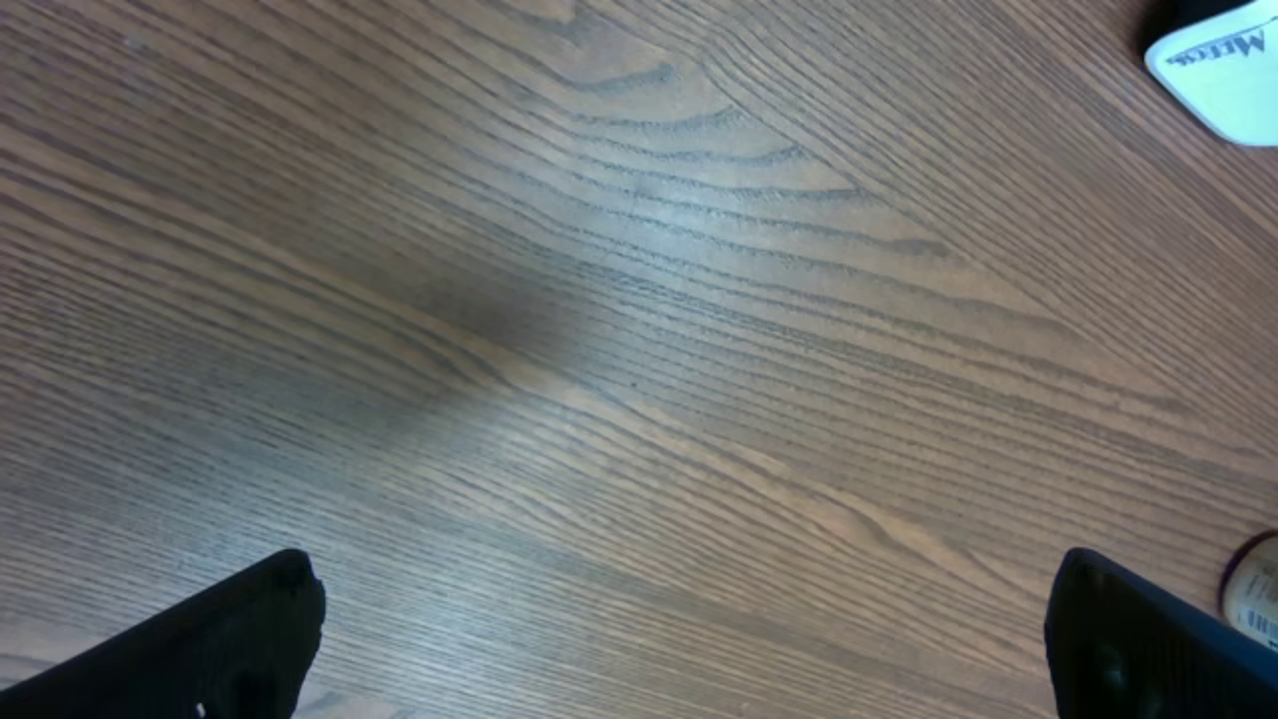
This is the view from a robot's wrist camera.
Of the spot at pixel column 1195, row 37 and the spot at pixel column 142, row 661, the spot at pixel column 1195, row 37 is lower.
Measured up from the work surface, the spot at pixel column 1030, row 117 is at 0.0 centimeters.
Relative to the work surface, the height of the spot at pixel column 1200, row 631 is 20.7 centimeters.
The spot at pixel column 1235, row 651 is 21.0 centimeters above the work surface.
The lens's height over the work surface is 24.8 centimeters.
